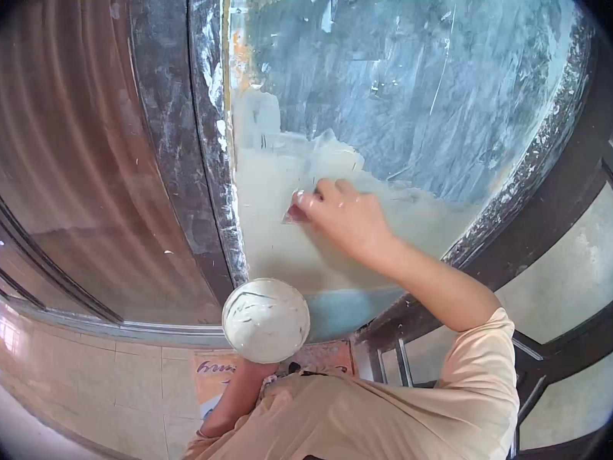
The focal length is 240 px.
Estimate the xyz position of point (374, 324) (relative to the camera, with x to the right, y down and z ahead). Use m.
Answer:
(0.366, 0.498, 1.148)

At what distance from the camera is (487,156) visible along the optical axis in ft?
1.11

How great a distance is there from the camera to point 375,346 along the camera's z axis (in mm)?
1219

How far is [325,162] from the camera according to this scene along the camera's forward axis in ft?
1.06

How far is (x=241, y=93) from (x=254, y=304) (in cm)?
33.5

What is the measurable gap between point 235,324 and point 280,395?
0.502 feet

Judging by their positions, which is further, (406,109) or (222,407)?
(222,407)

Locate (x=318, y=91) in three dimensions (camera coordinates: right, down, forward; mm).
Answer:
(15, -159, 237)

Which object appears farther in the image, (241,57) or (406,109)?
(406,109)

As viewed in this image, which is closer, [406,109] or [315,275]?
[406,109]

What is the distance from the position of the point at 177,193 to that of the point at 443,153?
43.8 cm

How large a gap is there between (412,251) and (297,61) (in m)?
0.27

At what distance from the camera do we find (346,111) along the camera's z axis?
263mm

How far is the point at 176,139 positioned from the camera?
0.26 metres

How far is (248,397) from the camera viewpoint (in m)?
0.35

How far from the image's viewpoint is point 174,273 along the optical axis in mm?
988

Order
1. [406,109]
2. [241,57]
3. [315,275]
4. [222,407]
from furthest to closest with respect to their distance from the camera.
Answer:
[315,275]
[222,407]
[406,109]
[241,57]

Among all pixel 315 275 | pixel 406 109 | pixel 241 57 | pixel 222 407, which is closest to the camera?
pixel 241 57

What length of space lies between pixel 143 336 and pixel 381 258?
4.553 feet

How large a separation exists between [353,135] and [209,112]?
185mm

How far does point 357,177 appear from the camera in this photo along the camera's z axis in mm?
353

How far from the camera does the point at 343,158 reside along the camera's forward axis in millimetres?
322

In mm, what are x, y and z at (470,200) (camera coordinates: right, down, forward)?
(378, -69, 443)
